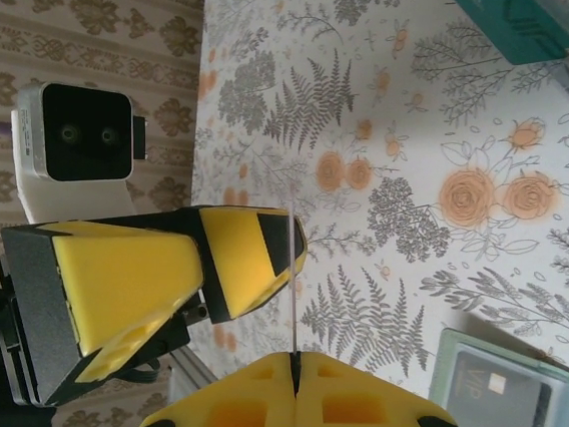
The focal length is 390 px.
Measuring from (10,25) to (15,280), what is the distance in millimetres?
611

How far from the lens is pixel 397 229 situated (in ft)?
1.048

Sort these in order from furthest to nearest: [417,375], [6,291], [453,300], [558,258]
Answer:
[417,375] > [453,300] > [558,258] > [6,291]

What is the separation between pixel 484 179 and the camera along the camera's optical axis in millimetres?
261

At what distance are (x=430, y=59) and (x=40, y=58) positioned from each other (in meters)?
0.574

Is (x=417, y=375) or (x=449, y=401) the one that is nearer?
(x=449, y=401)

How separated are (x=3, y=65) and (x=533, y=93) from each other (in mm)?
665

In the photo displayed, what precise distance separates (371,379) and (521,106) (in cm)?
23.6

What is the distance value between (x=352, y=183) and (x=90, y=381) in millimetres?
278

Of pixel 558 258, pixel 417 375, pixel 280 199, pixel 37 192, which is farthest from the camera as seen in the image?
pixel 280 199

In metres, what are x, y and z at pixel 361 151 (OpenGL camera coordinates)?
(0.069, 0.056, -0.355)

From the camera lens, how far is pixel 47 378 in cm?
12.2

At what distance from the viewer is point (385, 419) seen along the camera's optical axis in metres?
0.063

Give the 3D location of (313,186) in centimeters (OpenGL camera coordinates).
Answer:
(3.0, 2.8, -41.0)

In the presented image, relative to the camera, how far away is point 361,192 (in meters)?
0.354

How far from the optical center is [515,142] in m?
0.245

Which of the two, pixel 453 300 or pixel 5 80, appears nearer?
pixel 453 300

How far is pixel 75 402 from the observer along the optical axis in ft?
2.225

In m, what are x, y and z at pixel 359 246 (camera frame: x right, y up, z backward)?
(0.068, -0.030, -0.354)

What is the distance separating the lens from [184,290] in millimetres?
115

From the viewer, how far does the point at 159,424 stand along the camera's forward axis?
6.2 cm

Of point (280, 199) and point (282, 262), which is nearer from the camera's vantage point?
point (282, 262)

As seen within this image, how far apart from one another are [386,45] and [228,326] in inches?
16.37
